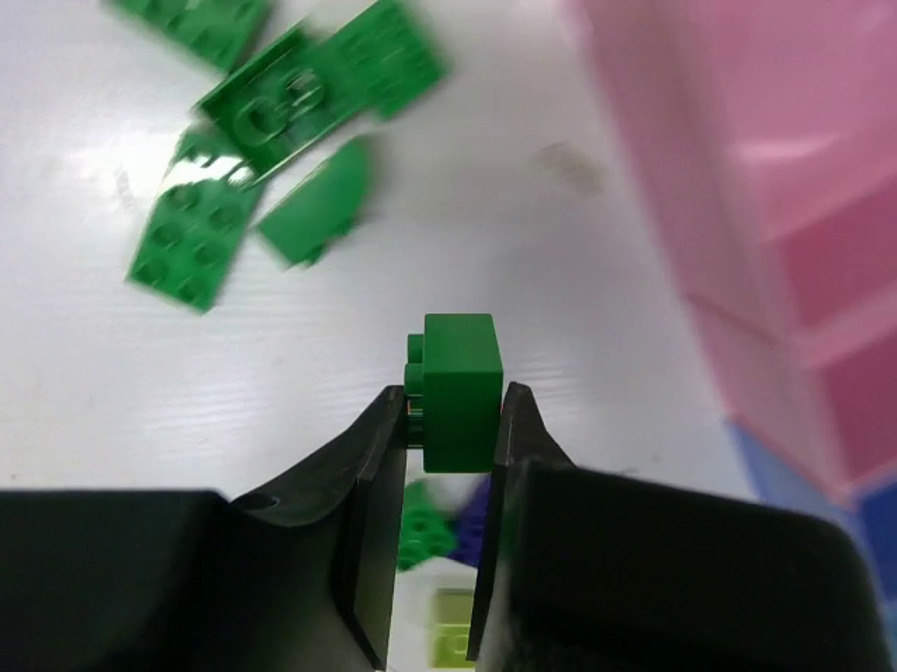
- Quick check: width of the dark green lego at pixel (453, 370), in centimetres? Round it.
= 2
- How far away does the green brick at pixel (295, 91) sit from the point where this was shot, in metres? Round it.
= 0.19
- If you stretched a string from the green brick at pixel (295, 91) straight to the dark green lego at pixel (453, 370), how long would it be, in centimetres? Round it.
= 12
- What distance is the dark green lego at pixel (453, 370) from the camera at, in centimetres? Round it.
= 13
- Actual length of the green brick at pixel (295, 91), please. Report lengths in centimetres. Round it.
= 5
